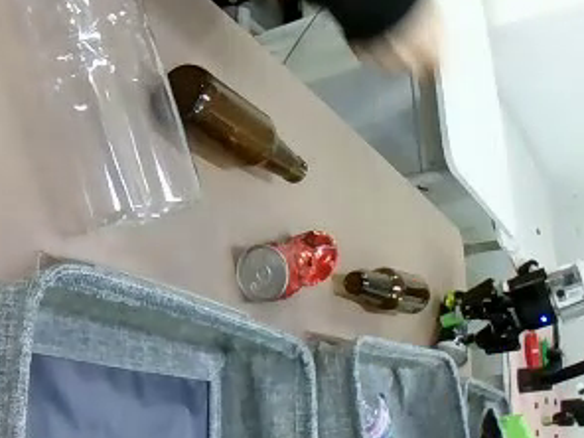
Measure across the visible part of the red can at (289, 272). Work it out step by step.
Real span ≈ 4.5 cm
Edges: (281, 243), (295, 292)
Span in pixels = √((295 - 281)² + (292 - 243)²) = 51 px
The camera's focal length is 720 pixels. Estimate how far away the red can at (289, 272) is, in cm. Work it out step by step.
Depth = focal length × real span / span in pixels = 720 × 4.5 / 51 = 63.5 cm
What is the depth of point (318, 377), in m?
0.62
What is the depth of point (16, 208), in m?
0.43
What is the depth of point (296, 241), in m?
0.68
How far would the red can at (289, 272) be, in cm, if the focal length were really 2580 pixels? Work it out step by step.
Depth = focal length × real span / span in pixels = 2580 × 4.5 / 51 = 227.6 cm
